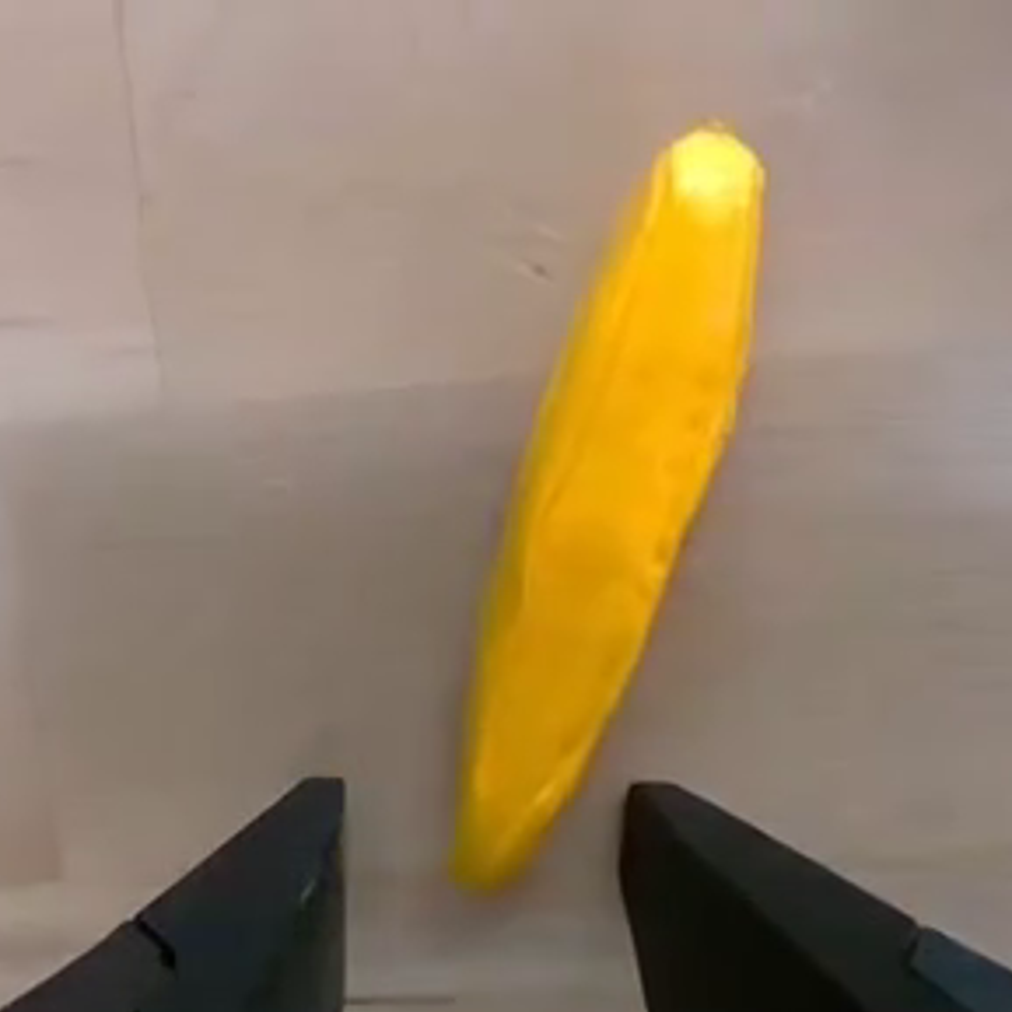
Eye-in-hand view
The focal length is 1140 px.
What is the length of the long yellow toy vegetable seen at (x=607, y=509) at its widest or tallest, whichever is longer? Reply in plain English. Roughly 6.9 cm.
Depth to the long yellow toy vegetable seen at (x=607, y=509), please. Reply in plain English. The long yellow toy vegetable seen at (x=607, y=509) sits about 9.6 cm away.
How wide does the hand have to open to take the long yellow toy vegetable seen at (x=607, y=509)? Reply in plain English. About 1.5 cm across.
